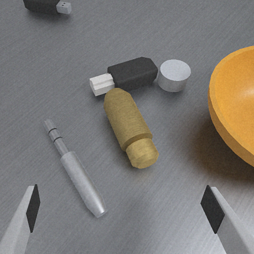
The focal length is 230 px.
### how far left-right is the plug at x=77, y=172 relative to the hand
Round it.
left by 2cm

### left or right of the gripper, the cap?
right

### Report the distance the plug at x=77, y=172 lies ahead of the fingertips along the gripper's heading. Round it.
3cm

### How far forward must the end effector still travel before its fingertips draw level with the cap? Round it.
9cm

